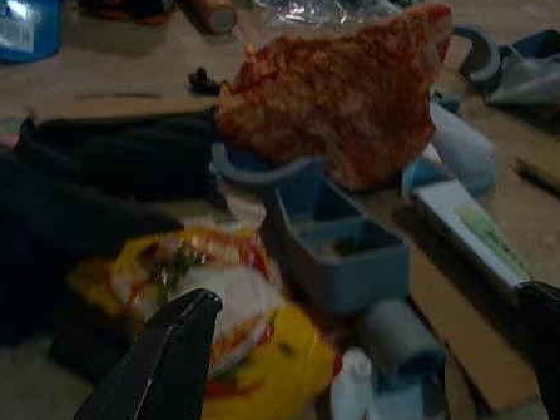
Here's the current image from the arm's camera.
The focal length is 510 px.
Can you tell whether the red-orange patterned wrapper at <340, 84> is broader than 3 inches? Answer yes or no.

Yes

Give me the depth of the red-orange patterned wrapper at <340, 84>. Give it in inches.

12.1 inches

